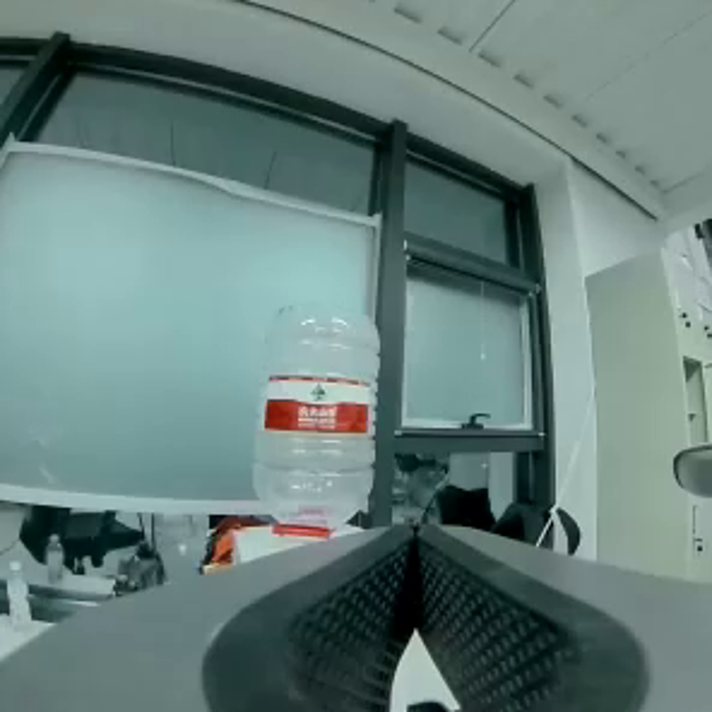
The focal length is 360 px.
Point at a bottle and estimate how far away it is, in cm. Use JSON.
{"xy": [321, 383], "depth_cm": 62.8}
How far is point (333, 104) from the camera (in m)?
1.460
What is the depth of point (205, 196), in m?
1.165
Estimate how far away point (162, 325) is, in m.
1.046
